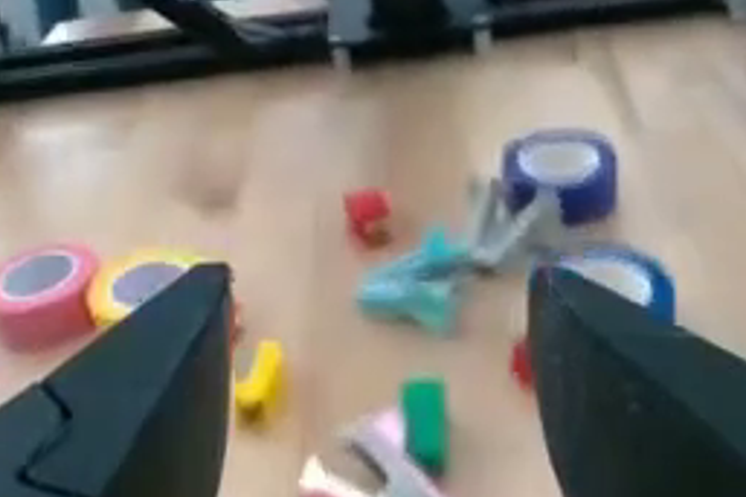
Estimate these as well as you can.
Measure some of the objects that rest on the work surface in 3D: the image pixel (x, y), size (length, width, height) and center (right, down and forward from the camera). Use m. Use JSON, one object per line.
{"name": "green block", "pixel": [422, 399], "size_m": [0.031, 0.017, 0.020], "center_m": [0.020, 0.071, 0.381]}

